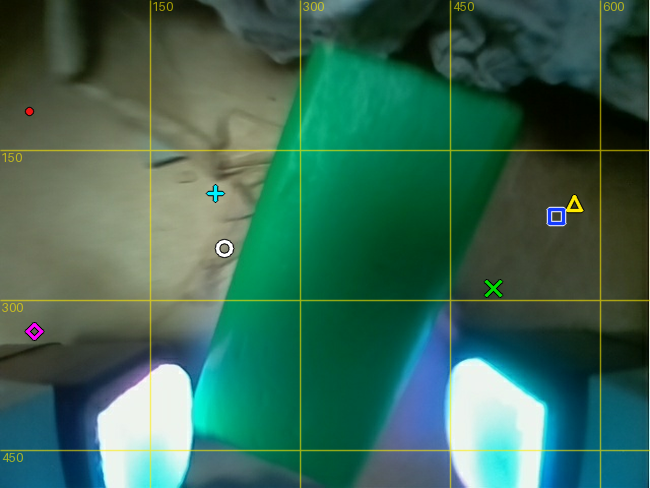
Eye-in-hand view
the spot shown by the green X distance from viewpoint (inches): 3
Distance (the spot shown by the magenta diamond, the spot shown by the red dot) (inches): 2
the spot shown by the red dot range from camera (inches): 3
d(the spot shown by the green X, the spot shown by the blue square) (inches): 1
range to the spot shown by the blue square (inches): 3
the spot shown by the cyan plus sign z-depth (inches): 3
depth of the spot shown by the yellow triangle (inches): 3
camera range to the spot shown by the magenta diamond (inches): 3
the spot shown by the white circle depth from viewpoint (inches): 3
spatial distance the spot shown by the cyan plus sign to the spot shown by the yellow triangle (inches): 4
